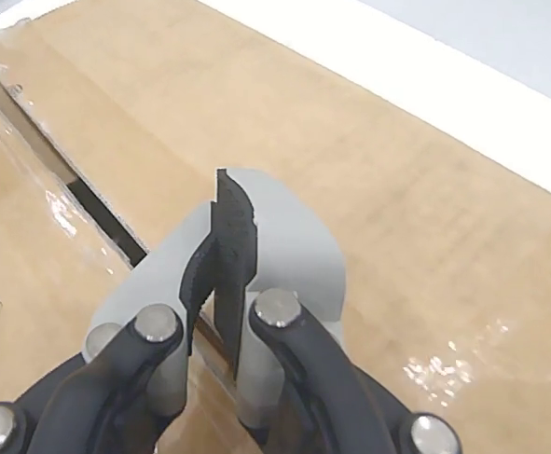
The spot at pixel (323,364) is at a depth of 0.079 m.
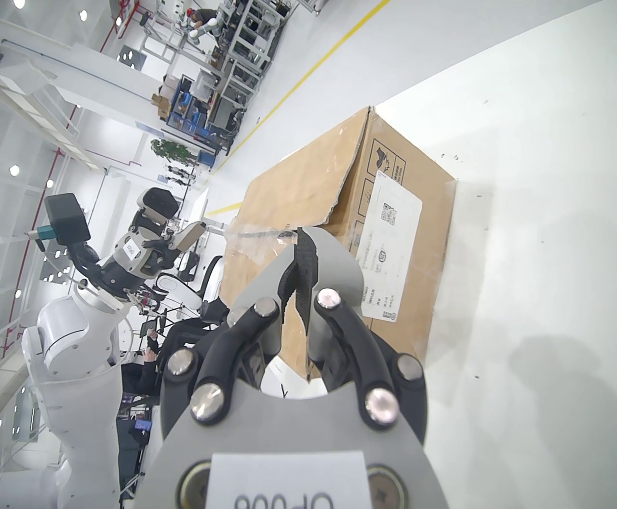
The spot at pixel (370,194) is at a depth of 0.195 m.
